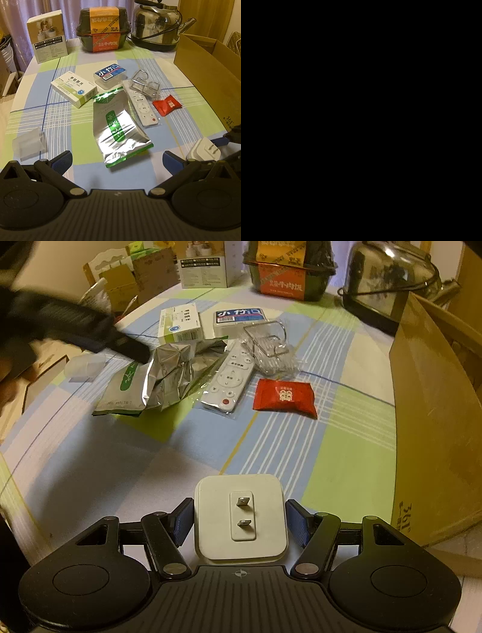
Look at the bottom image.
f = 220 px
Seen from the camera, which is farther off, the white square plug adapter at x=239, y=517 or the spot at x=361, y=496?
The spot at x=361, y=496.
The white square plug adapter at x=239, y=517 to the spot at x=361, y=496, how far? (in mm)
132 mm.
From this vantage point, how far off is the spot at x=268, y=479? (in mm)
132 mm.
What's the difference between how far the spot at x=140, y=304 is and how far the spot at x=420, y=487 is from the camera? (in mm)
786 mm.
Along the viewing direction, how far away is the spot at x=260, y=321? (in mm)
302 mm.
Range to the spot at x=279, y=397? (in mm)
233 mm.
